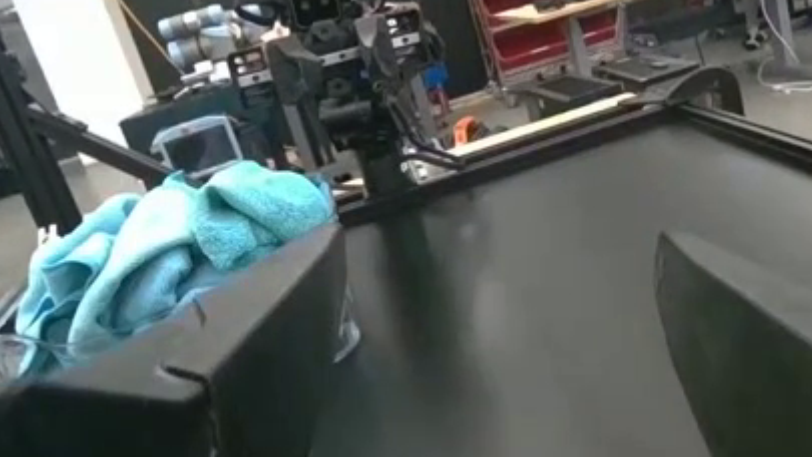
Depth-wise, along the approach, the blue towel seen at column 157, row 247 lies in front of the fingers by 285 mm.
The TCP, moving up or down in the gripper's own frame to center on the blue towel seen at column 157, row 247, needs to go 166 mm down.
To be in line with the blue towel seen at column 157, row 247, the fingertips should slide 204 mm to the left.
